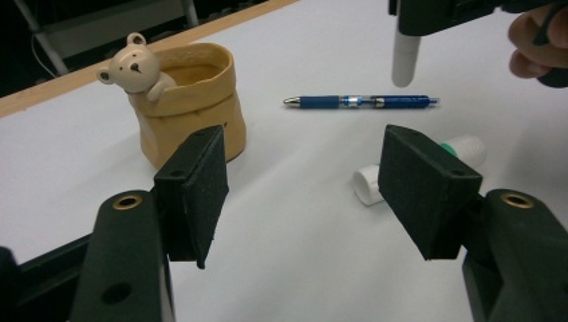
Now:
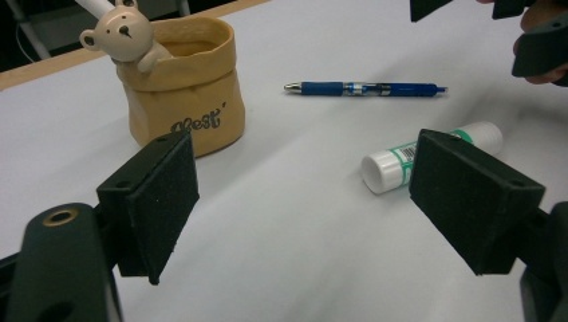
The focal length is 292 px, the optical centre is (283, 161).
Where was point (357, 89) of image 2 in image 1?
[352, 102]
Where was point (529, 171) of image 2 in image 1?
[513, 181]
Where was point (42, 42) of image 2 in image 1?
[56, 51]
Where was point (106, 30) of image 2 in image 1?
[119, 67]
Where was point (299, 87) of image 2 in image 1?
[297, 102]
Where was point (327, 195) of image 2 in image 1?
[321, 206]
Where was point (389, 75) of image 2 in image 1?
[383, 88]
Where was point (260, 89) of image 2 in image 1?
[261, 103]
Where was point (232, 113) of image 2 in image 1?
[233, 131]
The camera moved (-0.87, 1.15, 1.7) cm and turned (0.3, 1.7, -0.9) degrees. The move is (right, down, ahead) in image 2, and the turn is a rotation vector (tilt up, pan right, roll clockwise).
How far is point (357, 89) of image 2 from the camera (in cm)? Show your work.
Same point in image 1: (352, 102)
Lens distortion: small
With the camera's turn undone = (352, 102) rotated by (-0.3, -1.7, 0.9) degrees = (344, 105)
Shift in y = 105 − 89 = 16 px
Pixels from centre = 105 − 161 = -56 px
Depth = (focal length × move down − pixels from centre × move ahead) ÷ shift = (292 × 1.15 − (-56) × 1.7) ÷ 16 = (335.8 − (-95.2)) ÷ 16 = 431 ÷ 16 = 26.9 cm
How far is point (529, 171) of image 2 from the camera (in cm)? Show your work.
Same point in image 1: (513, 181)
Lens distortion: small
With the camera's turn undone = (513, 181) rotated by (-0.3, -1.7, 0.9) degrees = (499, 186)
Shift in x = 499 − 529 = -30 px
Pixels from centre = 499 − 283 = 216 px
Depth = (focal length × move right − pixels from centre × move ahead) ÷ shift = (292 × (-0.87) − 216 × 1.7) ÷ (-30) = (-254.04 − 367.2) ÷ (-30) = -621.24 ÷ (-30) = 20.7 cm
